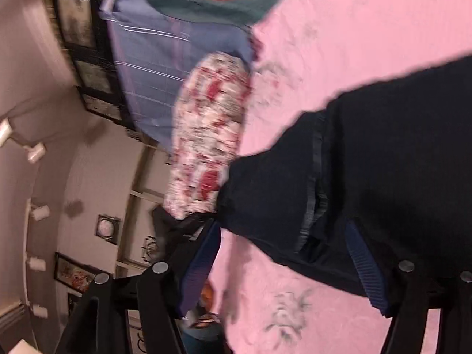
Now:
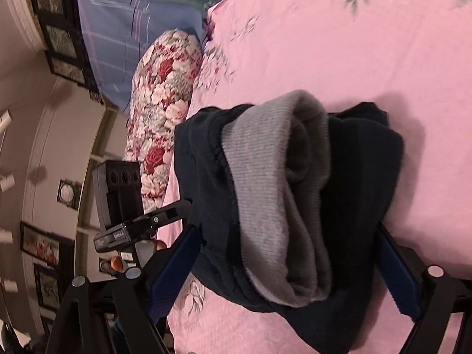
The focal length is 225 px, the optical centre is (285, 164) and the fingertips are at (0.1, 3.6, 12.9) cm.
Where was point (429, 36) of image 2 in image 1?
out of view
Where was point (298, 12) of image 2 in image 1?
[368, 7]
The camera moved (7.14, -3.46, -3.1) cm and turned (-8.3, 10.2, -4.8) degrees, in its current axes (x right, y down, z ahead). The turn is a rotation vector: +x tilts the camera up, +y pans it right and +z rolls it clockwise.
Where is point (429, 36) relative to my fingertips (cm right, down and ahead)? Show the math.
In image 1: out of view, so can't triangulate
Estimated depth ≈ 11.0 cm
Right of the camera ≈ 9.7 cm
Down from the camera ≈ -8.6 cm
From the fingertips = (right, down, depth) - fingertips = (9.7, -8.6, 11.0) - (0.1, 3.6, 12.9) = (9.6, -12.2, -1.9) cm
Would closing now pinch that exact spot? no
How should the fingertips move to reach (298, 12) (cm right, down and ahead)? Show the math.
In image 1: (368, 7)
Lens distortion: too large to triangulate
Estimated depth ≈ 24.4 cm
Right of the camera ≈ 1.7 cm
Down from the camera ≈ -19.7 cm
From the fingertips = (right, down, depth) - fingertips = (1.7, -19.7, 24.4) - (0.1, 3.6, 12.9) = (1.6, -23.3, 11.5) cm
Would closing now pinch that exact spot? no
